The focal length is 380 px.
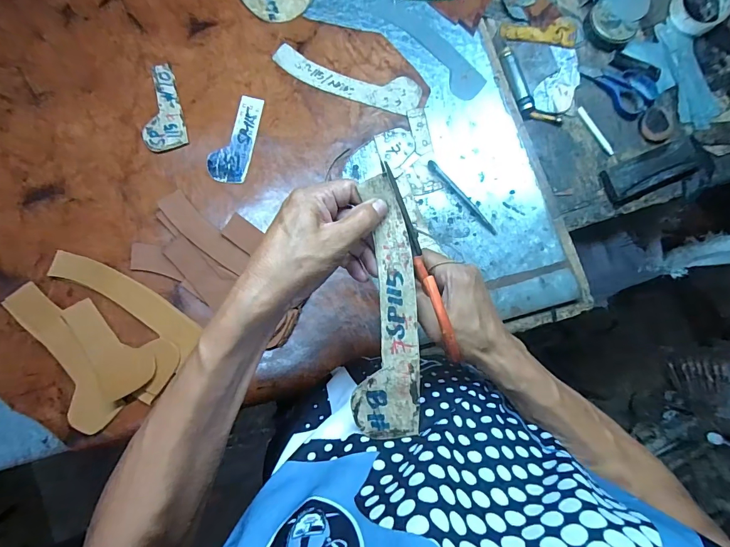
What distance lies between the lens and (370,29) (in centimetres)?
55.6

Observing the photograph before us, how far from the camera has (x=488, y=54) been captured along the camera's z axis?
0.564 metres

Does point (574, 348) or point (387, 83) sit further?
point (574, 348)

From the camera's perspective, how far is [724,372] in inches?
49.17

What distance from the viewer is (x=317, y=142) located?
1.711 feet

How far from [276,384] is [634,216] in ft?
2.892

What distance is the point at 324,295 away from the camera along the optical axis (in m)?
0.492

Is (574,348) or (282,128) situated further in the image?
(574,348)

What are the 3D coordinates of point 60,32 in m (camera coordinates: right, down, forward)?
(-0.409, -0.323, 0.515)

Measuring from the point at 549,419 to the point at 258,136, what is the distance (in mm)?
470

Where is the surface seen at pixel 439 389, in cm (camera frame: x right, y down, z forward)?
(6.7, 10.3, 34.1)

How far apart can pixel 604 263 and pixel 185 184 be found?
1.060 meters

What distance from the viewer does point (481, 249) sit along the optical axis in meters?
0.511

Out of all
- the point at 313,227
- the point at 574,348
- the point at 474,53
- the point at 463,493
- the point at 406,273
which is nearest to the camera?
the point at 463,493

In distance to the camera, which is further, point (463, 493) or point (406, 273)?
point (406, 273)

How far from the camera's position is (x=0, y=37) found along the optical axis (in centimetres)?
50.0

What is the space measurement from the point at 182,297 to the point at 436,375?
318 mm

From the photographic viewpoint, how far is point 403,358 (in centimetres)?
30.9

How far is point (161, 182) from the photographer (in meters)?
0.497

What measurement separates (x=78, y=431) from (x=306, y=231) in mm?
387

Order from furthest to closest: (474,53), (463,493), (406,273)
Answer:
(474,53), (406,273), (463,493)

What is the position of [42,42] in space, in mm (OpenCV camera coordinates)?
(-427, -305, 508)

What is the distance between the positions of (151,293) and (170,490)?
275 millimetres
